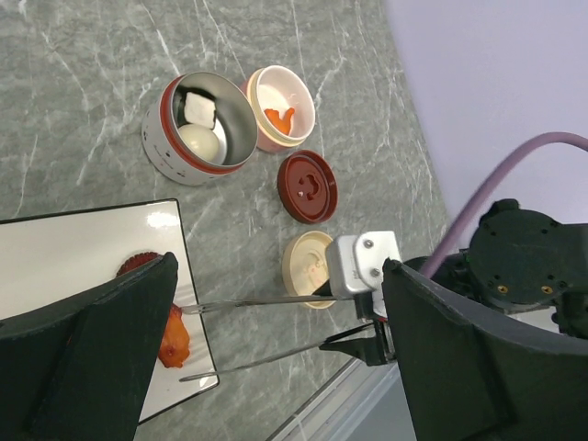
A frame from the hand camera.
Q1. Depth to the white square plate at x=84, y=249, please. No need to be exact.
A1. Roughly 0.34 metres from the viewpoint.

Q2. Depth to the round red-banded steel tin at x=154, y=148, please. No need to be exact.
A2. Roughly 0.39 metres from the viewpoint.

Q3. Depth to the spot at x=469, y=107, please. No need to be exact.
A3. Roughly 0.86 metres from the viewpoint.

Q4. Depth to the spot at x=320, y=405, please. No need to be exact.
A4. Roughly 0.53 metres from the viewpoint.

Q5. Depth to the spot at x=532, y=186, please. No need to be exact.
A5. Roughly 0.82 metres from the viewpoint.

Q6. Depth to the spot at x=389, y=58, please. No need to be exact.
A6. Roughly 0.85 metres from the viewpoint.

